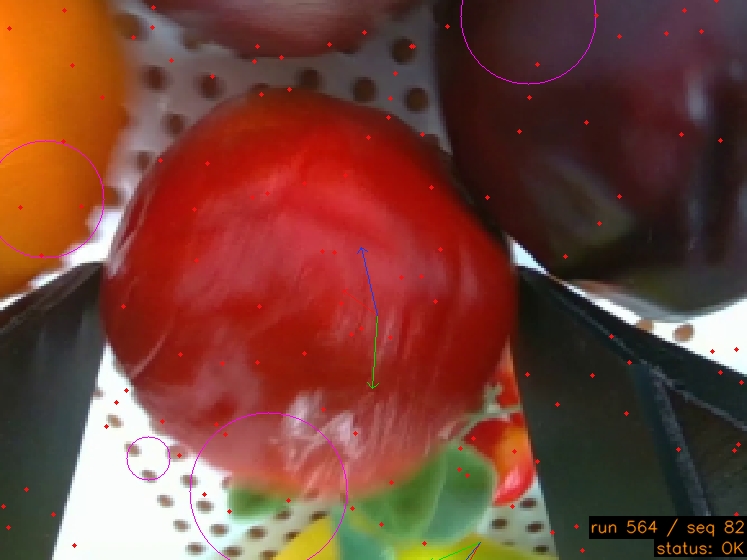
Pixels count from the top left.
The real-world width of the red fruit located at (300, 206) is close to 7.2 cm.
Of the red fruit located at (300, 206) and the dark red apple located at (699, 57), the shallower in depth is the dark red apple.
